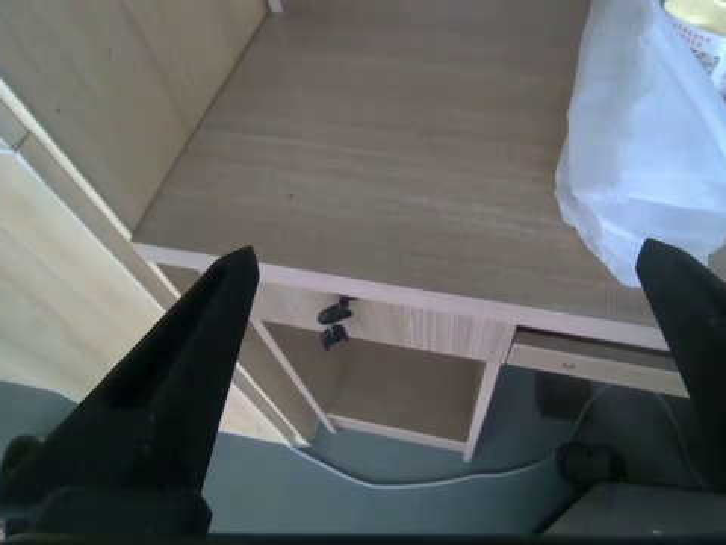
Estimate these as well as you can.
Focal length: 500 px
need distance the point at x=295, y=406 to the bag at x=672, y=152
74.4 cm

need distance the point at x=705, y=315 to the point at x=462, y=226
30.2 cm

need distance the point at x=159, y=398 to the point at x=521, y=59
52.1 cm

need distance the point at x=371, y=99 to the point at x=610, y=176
26.5 cm

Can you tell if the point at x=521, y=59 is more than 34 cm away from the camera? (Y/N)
Y

